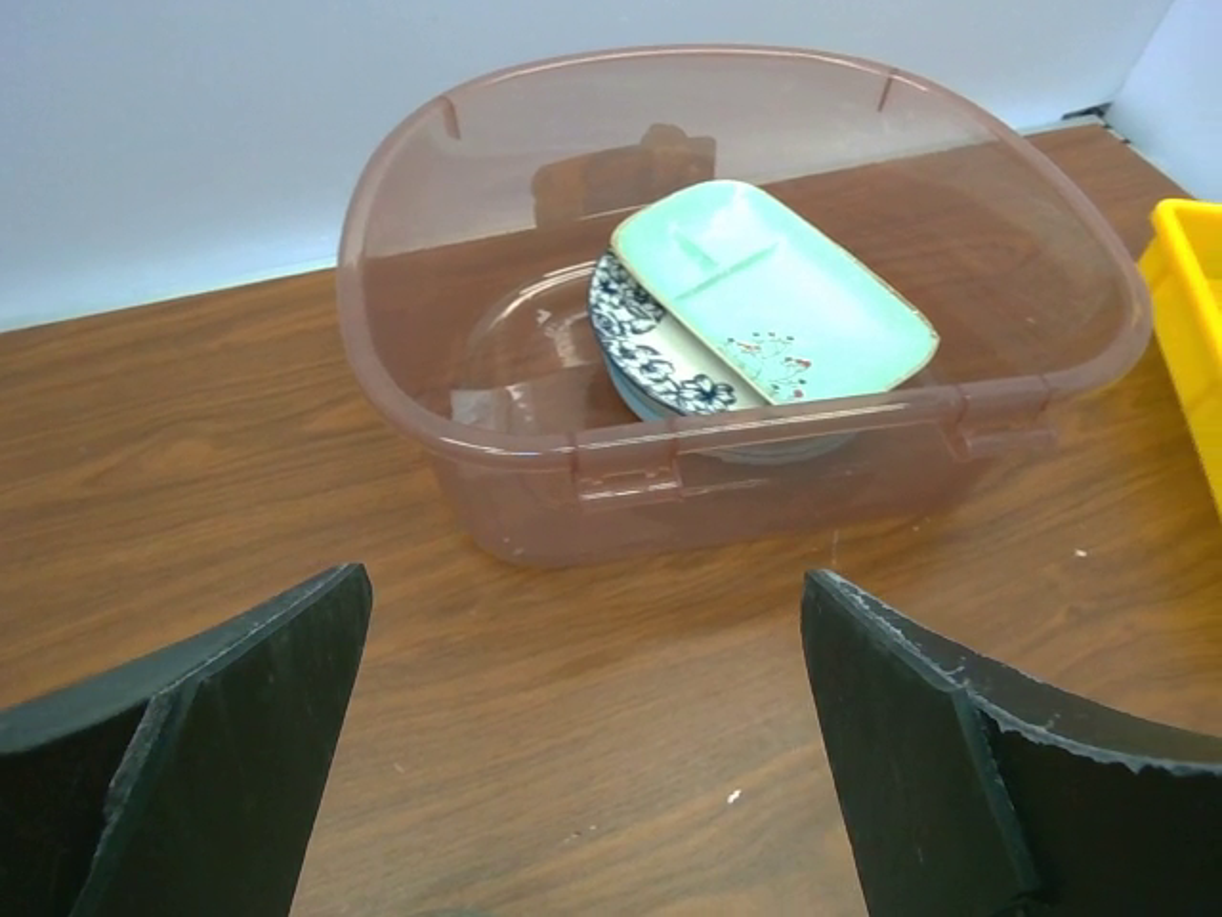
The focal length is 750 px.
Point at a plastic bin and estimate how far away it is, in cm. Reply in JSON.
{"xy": [493, 195], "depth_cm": 51.9}
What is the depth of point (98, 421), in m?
0.502
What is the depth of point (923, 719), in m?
0.090
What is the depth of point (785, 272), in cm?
52.5
